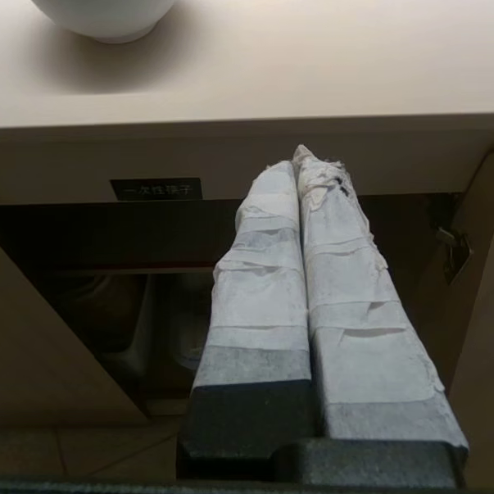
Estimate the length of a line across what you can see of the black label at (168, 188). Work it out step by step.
True size ≈ 6.7 cm
Edges: (113, 190), (202, 188)
Apparent size = √((202 − 113)² + (190 − 188)²) = 89 px
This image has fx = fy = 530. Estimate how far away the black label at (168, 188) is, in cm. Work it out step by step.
Depth = focal length × true size ÷ apparent size = 530 × 6.7 ÷ 89 = 39.9 cm
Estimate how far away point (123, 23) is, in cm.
33.8
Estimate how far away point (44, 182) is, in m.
0.389
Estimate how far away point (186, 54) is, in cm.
36.0
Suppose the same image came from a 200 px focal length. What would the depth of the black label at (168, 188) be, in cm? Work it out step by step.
Depth = focal length × true size ÷ apparent size = 200 × 6.7 ÷ 89 = 15.1 cm
